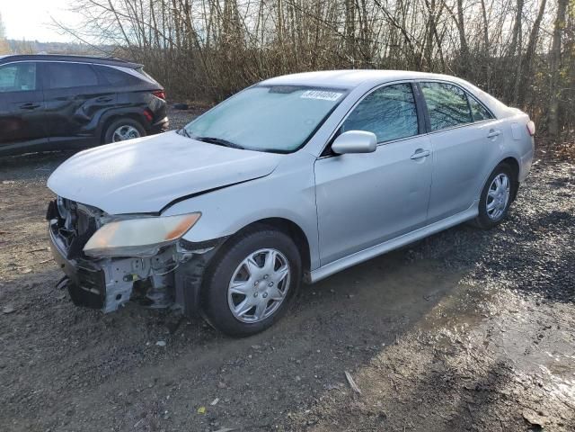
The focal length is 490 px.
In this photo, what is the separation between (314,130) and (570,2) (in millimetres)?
7399

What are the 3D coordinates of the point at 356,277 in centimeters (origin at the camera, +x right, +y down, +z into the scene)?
(57, 51, 413)

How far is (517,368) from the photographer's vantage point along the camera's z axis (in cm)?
298

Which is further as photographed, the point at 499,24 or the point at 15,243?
the point at 499,24

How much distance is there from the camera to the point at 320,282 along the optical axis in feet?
13.3

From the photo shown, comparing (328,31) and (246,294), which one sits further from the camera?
(328,31)

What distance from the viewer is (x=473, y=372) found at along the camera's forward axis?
2.95m

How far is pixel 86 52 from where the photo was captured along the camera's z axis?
63.4ft

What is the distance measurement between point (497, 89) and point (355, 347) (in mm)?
8763

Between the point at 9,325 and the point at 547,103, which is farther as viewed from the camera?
the point at 547,103

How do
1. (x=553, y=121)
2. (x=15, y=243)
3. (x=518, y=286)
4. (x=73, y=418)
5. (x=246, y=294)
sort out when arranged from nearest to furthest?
(x=73, y=418) < (x=246, y=294) < (x=518, y=286) < (x=15, y=243) < (x=553, y=121)

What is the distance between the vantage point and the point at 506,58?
996cm

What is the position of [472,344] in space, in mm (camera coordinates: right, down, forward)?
(1205, 836, 3229)

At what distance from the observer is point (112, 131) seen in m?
8.06

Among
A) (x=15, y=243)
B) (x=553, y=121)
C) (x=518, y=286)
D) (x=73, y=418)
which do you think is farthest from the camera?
(x=553, y=121)

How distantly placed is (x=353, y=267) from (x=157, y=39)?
16009 millimetres

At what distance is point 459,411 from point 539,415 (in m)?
0.41

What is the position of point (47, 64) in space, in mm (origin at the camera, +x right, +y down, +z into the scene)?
(-3664, -2308, 7539)

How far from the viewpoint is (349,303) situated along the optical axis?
371 cm

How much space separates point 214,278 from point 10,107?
5.86 meters

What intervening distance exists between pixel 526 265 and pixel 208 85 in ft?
40.2

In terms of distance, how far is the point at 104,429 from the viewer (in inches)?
98.2

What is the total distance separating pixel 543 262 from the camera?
4379 millimetres
